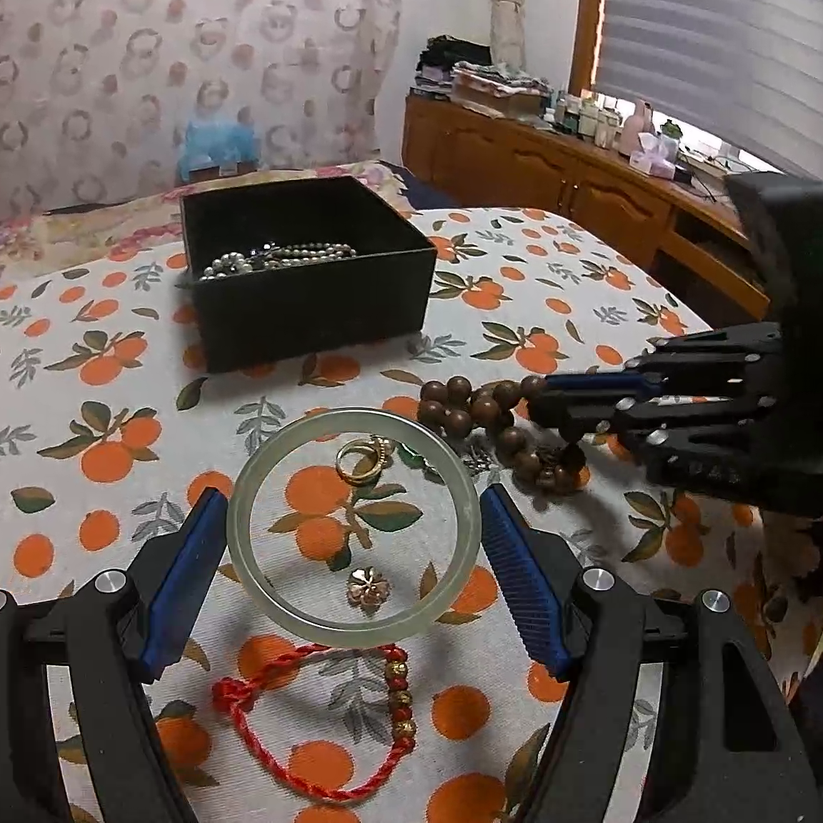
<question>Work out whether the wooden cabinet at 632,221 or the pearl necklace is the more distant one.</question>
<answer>The wooden cabinet.</answer>
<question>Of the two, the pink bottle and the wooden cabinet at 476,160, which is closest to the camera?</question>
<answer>The pink bottle.</answer>
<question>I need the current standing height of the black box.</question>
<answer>5.5 centimeters.</answer>
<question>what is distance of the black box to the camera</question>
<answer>22.9 centimeters.</answer>
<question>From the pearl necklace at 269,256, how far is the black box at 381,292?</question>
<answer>9.3 centimeters.</answer>
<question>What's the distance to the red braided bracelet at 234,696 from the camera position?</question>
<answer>10.9 centimeters.</answer>
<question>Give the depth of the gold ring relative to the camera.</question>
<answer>19.7 centimeters.</answer>
